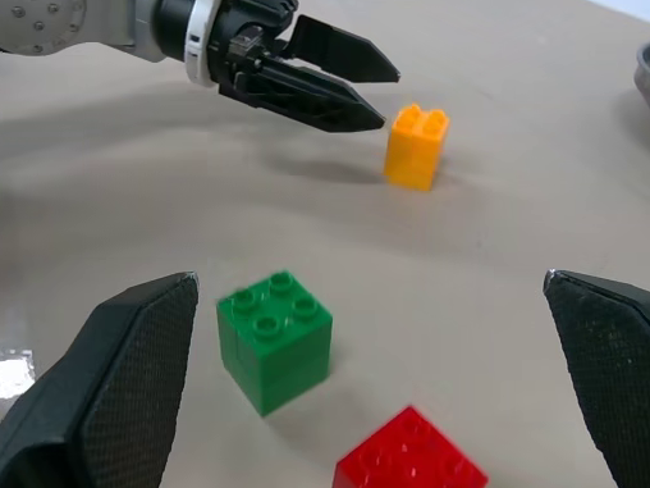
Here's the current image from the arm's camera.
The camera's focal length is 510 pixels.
Comparing how far the red cube at pixel <407, 480> and the surface at <271, 350> are from the camera, the nearer is the red cube at pixel <407, 480>.
The estimated depth of the surface at <433, 210> from the camera is 289 mm.
The camera sees the surface at <415, 174> at a depth of 301 mm.
